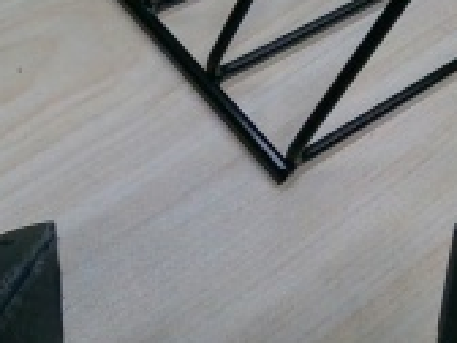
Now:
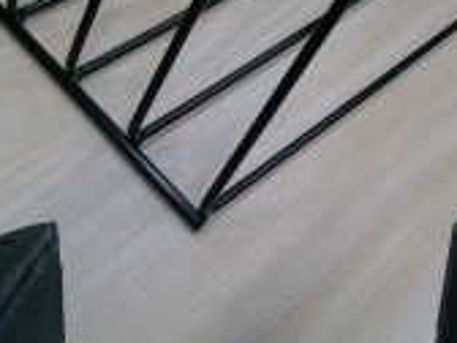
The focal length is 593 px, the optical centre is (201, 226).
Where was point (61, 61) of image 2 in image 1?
out of view
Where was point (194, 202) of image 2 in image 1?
[281, 150]
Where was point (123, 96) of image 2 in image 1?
[204, 31]
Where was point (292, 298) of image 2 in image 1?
[396, 269]
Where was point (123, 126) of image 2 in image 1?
[203, 62]
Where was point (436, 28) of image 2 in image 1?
out of view
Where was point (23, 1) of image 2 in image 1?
out of view
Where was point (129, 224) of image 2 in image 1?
[201, 169]
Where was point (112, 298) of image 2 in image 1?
[176, 250]
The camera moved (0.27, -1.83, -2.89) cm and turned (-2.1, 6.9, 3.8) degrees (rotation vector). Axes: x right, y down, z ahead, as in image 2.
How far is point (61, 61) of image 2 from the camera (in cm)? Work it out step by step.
In image 1: out of view, so can't triangulate
Estimated depth ≈ 19.7 cm
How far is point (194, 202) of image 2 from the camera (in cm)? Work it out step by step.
In image 1: (281, 150)
Lens distortion: small
With the camera's turn undone = (281, 150) rotated by (2.1, -6.9, -3.8) degrees = (203, 126)
Parallax in y = 126 - 202 = -76 px
Pixels from centre = 126 - 226 = -100 px
Depth = (focal length × move down - pixels from centre × move ahead) / parallax = (593 × (-1.83) - (-100) × (-2.89)) / (-76) = (-1085.19 - 289) / (-76) = -1374.19 / (-76) = 18.1 cm
